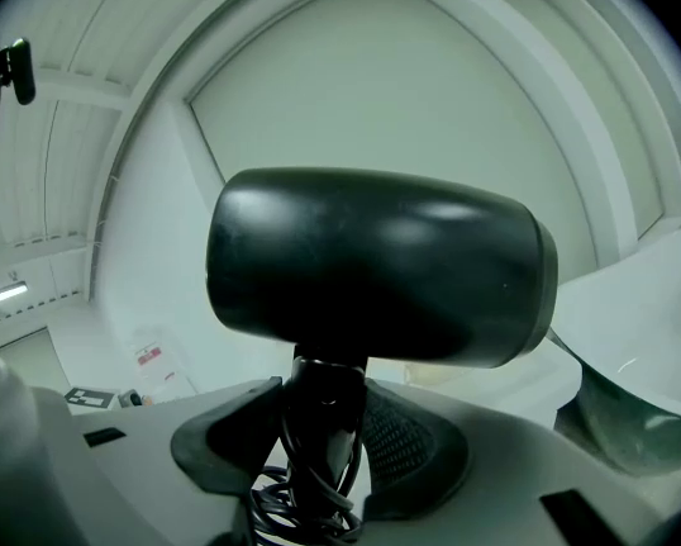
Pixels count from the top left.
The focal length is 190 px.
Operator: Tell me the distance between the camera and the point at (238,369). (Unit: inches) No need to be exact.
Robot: 34 inches
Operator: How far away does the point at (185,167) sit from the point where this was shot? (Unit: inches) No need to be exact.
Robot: 28 inches
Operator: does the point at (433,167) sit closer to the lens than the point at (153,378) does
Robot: yes
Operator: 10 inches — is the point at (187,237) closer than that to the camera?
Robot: no
